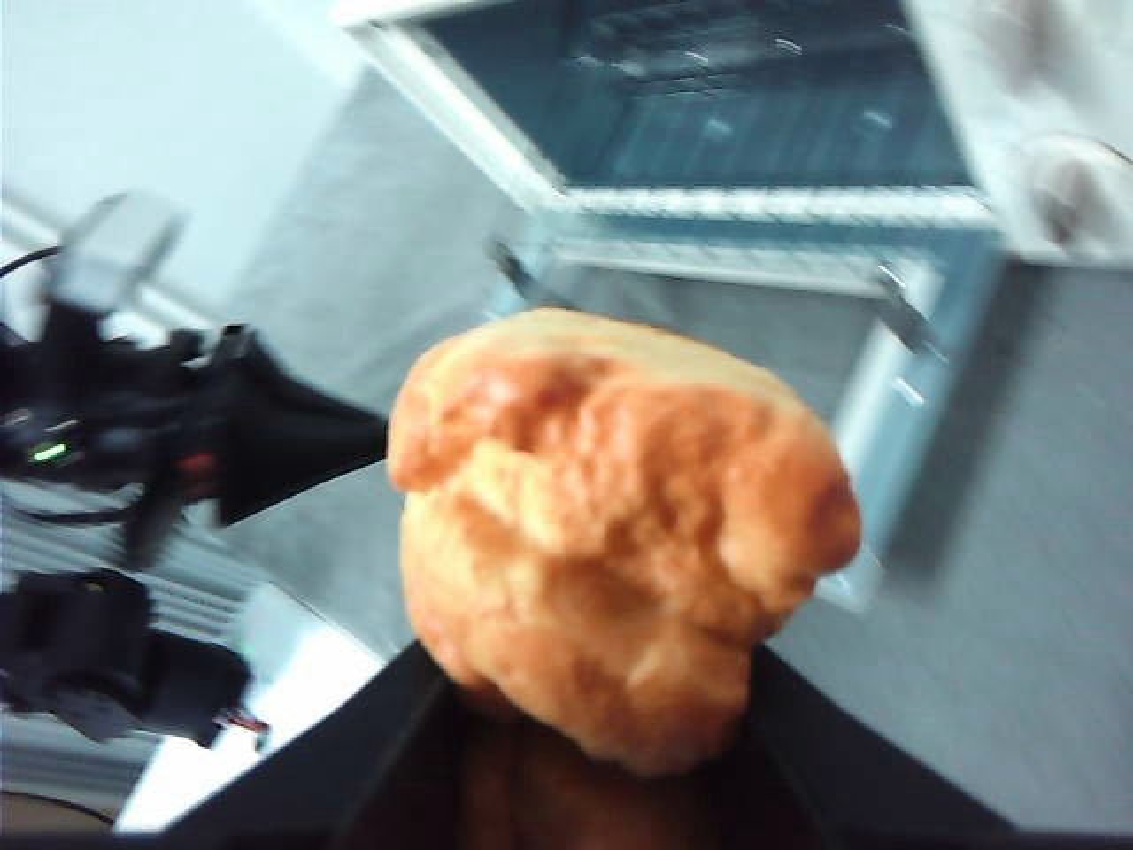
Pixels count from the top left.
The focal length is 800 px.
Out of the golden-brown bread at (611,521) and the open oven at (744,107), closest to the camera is the golden-brown bread.
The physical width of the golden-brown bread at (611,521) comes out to 4.8 centimeters.
